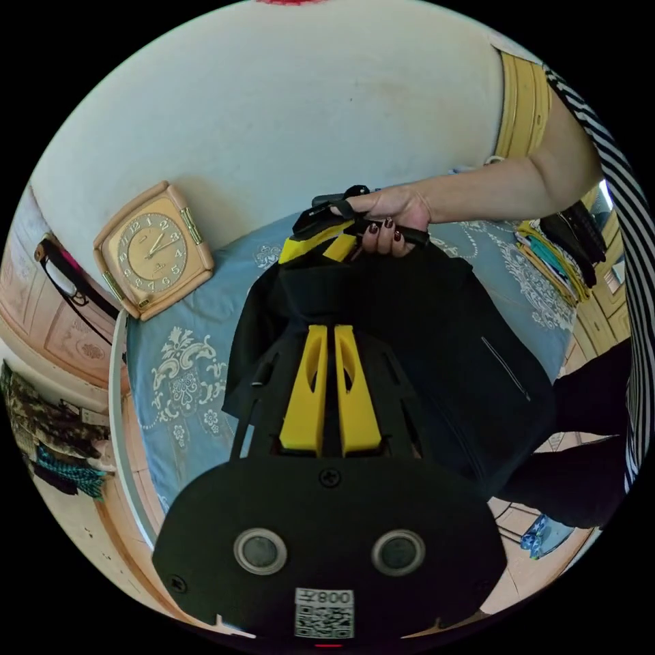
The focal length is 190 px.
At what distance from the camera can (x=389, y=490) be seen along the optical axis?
43mm

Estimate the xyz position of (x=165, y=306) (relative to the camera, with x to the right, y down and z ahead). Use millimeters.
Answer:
(-634, -97, 572)

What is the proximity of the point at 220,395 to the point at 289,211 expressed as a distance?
764 millimetres

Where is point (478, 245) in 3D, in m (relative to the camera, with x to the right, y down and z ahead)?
(0.589, -0.340, 0.576)

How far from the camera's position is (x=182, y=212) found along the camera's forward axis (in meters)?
0.440

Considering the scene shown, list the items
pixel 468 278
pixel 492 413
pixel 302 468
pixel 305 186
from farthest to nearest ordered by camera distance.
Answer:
pixel 305 186
pixel 468 278
pixel 492 413
pixel 302 468

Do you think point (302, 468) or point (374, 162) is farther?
point (374, 162)

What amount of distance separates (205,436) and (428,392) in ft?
1.777

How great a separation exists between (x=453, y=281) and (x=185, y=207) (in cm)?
86.1

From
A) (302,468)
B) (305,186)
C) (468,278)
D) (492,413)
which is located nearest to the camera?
(302,468)

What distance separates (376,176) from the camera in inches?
29.63

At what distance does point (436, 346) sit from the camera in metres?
0.398

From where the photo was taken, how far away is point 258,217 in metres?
0.694

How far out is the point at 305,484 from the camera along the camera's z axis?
1.77 inches

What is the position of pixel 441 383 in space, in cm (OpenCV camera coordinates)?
(24.4, 11.2, 37.0)

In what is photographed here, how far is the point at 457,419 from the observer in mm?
324

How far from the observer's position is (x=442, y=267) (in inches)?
18.40

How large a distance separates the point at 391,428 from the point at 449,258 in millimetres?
591

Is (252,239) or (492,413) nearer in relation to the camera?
(492,413)

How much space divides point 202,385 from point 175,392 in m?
0.116

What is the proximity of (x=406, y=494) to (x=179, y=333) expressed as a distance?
71.6 cm

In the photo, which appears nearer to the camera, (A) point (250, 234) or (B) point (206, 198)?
(B) point (206, 198)

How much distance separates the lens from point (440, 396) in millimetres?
357
